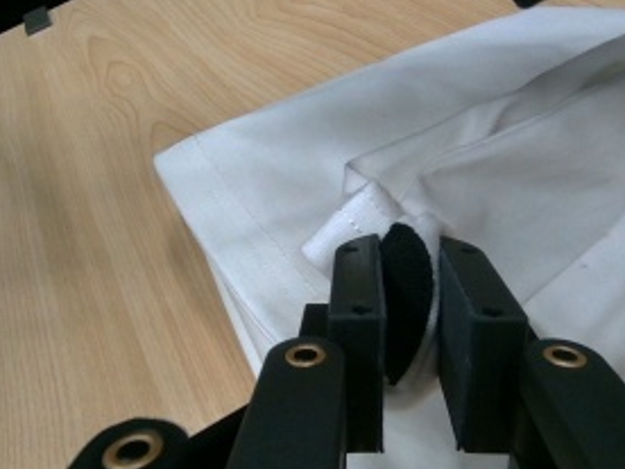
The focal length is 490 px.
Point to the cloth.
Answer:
(379, 216)

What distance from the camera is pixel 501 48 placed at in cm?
22.7

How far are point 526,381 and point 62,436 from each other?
0.162 metres

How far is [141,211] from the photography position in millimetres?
235

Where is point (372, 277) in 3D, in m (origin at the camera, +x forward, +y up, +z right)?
(0.087, -0.008, 0.011)

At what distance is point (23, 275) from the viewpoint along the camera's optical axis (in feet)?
0.762

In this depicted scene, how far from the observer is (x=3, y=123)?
1.099 ft

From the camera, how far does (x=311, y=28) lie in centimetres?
30.0

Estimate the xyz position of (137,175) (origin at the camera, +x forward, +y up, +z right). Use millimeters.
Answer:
(255, 29, -86)

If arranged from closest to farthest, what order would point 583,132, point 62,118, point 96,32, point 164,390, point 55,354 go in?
point 583,132 → point 164,390 → point 55,354 → point 62,118 → point 96,32

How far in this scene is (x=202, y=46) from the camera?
325 mm

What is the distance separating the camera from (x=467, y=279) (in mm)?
83

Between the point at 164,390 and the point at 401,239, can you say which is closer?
the point at 401,239

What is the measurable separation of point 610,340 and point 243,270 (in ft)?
0.416

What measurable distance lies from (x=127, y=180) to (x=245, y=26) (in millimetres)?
138

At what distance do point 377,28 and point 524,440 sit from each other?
0.258m

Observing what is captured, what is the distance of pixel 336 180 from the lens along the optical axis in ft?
0.680

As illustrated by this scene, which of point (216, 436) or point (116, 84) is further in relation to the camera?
point (116, 84)
